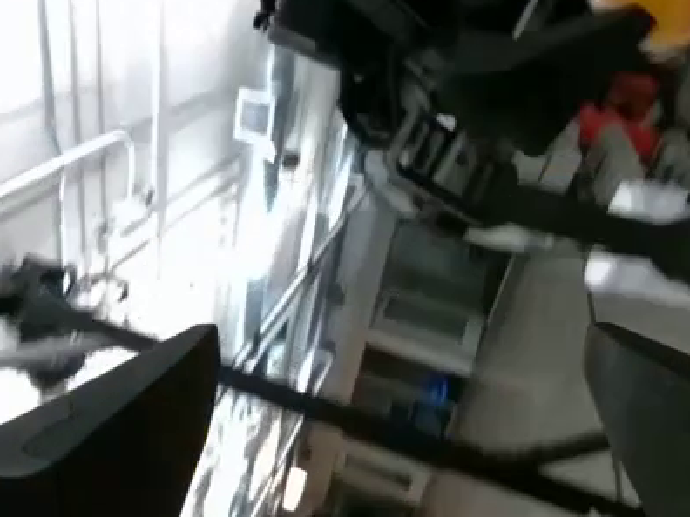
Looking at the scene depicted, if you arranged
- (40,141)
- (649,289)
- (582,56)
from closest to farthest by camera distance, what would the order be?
(582,56) < (649,289) < (40,141)

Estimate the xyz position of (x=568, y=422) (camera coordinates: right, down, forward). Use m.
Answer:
(1.480, 1.082, 3.720)

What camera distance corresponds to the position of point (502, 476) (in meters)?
0.745

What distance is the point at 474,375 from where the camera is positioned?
17.130 ft

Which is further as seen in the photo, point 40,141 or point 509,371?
point 509,371

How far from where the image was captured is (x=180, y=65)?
3.484 meters

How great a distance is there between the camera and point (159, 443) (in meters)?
0.081

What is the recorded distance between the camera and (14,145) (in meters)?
2.523

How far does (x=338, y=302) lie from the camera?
5.546 m

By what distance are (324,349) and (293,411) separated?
481.5cm

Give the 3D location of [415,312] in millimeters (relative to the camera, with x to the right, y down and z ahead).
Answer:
(671, 512, 5367)

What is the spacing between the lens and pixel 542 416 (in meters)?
4.286

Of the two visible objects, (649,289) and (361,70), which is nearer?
(361,70)

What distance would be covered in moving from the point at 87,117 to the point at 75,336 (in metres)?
2.398

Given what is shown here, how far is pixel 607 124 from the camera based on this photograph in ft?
9.805

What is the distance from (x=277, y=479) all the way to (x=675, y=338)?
3659 millimetres

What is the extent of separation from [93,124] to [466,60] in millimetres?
3119

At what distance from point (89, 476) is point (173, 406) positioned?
22 mm

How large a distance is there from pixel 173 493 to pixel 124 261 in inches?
147.10

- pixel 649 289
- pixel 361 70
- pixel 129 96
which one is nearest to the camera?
pixel 361 70

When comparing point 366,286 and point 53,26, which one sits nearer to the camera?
point 53,26

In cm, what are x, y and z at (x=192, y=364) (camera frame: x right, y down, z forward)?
(-2.5, 1.7, 9.1)

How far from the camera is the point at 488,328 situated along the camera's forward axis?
17.152ft
